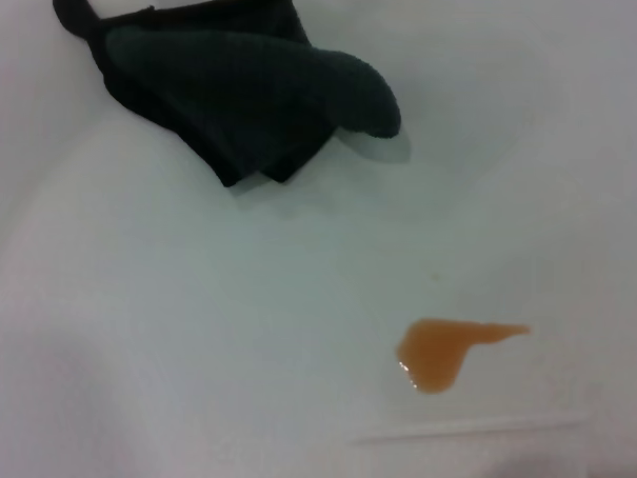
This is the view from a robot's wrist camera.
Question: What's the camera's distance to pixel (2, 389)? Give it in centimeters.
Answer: I'd say 23.4 cm.

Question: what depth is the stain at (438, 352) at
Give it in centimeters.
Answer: Roughly 23.5 cm.

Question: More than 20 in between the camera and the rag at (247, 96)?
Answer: nope

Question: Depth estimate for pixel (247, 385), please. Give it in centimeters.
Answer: It's 23.1 cm away.

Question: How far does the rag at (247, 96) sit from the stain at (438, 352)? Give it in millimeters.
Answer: It's about 126 mm.

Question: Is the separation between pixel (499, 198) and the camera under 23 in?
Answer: yep

